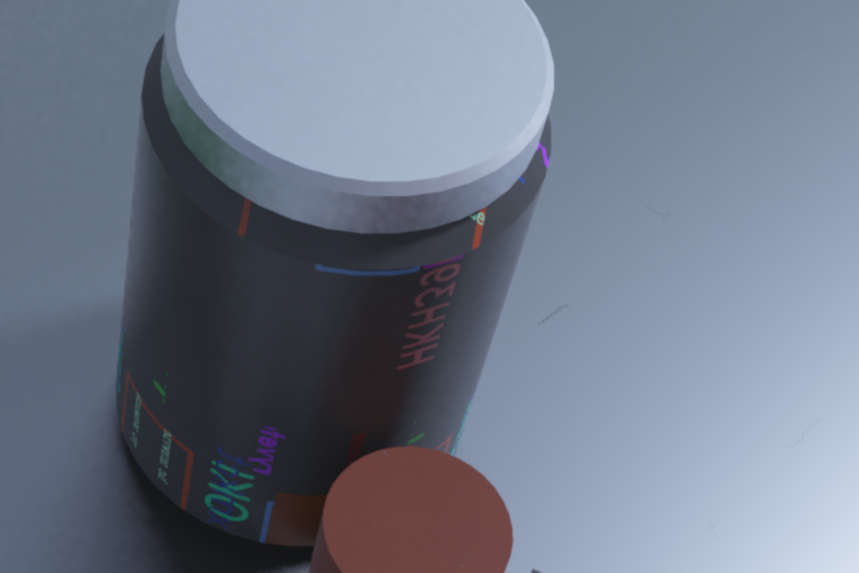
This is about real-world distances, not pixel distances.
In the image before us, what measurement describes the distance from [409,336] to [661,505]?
0.119m

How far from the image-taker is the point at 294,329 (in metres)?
0.406

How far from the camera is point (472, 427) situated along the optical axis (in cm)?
50.8

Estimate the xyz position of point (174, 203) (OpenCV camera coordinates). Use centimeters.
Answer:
(-5.1, -1.7, 40.1)

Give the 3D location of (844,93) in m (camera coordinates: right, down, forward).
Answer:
(0.128, -0.059, 0.612)

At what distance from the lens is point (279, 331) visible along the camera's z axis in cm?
40.8

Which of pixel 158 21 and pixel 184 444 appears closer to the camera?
pixel 184 444

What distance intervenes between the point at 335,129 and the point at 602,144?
8.13 inches

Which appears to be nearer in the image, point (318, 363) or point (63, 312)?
point (318, 363)

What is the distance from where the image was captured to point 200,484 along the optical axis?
45.9 centimetres

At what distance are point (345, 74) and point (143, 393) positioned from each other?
102 mm

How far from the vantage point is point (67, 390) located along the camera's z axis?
494 millimetres

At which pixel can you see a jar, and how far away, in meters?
[320, 241], 0.389 meters

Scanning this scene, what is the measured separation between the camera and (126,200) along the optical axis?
0.535 m

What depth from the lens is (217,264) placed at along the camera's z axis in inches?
15.78

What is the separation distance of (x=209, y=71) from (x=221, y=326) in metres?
0.056

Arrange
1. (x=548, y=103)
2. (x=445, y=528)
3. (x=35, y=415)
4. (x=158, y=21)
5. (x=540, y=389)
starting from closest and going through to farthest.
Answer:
(x=548, y=103), (x=445, y=528), (x=35, y=415), (x=540, y=389), (x=158, y=21)

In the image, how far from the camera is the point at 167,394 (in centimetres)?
44.4
